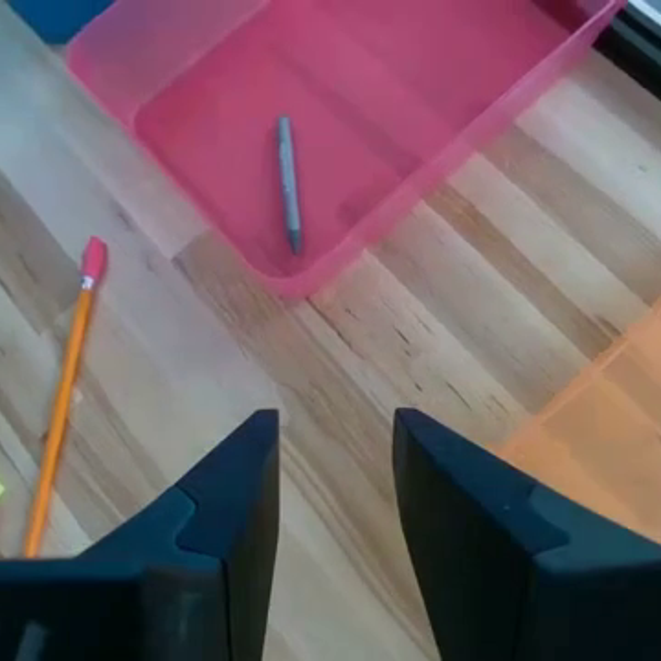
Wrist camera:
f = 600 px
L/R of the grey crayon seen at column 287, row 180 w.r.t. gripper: left
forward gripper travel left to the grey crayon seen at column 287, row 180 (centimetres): 26.3
